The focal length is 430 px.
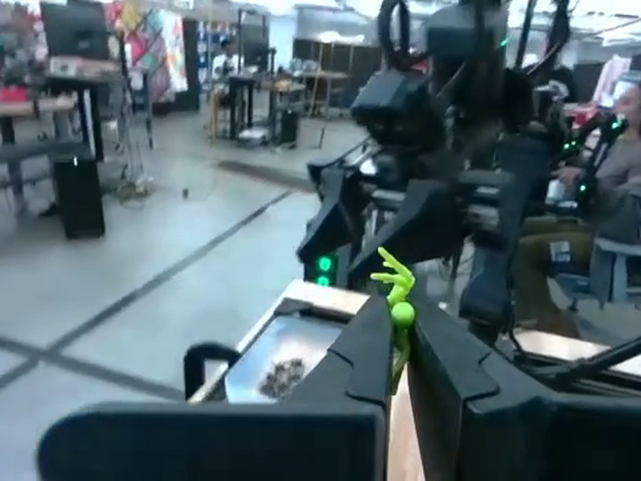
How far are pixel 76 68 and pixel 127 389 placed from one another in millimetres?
3139

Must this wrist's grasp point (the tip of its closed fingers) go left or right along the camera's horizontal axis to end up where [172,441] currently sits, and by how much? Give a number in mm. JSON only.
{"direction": "left", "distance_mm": 32}

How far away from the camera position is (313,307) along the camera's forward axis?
0.861m

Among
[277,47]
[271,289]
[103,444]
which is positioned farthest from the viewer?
[277,47]

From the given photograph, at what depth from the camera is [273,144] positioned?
20.401ft

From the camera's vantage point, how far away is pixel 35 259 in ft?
9.450

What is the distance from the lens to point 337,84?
5726 mm

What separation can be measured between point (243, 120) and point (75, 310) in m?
4.280

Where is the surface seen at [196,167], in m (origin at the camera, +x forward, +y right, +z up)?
(5.216, -1.430, 0.852)

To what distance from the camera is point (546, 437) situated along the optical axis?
0.126ft

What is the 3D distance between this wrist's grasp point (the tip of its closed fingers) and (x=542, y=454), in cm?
6.9

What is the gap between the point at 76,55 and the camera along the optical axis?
3.946 meters

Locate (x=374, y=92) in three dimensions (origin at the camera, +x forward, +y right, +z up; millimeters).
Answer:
(301, 38, 103)

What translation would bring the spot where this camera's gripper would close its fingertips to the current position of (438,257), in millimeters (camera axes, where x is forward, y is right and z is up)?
(191, 64, 8)

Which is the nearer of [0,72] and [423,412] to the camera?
[423,412]

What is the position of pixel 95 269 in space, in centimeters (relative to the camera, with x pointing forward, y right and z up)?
(281.6, -139.3, -18.0)

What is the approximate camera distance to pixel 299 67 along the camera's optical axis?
5.743 m

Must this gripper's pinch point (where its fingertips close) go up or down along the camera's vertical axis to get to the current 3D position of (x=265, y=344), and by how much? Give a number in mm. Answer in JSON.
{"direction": "down", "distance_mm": 148}

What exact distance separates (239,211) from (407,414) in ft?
11.414

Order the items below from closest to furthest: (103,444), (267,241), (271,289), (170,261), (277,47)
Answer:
(103,444) < (271,289) < (170,261) < (267,241) < (277,47)

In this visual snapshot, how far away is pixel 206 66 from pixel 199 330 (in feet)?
14.795

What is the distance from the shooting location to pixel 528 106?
0.356m

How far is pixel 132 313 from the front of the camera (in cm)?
239.5

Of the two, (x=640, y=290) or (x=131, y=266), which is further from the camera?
(x=131, y=266)

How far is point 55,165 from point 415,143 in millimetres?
3258

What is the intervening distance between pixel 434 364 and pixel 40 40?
4.766 metres

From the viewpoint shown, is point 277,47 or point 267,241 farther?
point 277,47
